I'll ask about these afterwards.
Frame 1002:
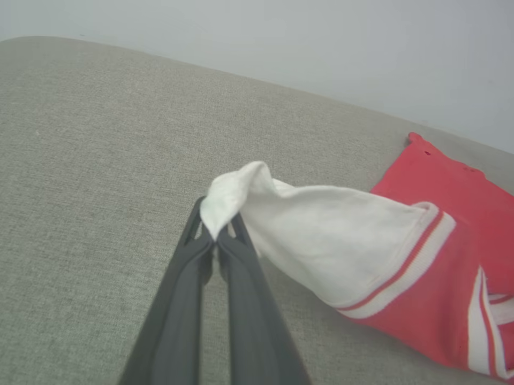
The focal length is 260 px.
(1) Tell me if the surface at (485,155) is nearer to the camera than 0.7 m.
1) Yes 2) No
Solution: 1
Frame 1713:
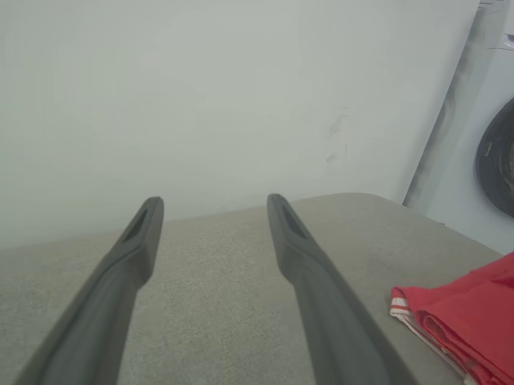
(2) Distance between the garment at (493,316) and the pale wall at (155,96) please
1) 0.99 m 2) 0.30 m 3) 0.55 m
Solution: 3
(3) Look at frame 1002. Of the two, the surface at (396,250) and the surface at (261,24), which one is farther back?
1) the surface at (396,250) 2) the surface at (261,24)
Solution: 2
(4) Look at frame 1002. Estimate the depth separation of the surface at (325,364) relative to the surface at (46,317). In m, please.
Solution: 0.04 m
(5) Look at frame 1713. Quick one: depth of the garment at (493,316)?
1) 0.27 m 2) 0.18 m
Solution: 1
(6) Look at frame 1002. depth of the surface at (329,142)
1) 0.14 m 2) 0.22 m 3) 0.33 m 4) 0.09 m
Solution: 3
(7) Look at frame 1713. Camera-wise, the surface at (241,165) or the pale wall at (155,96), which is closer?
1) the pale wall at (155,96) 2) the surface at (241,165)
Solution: 1
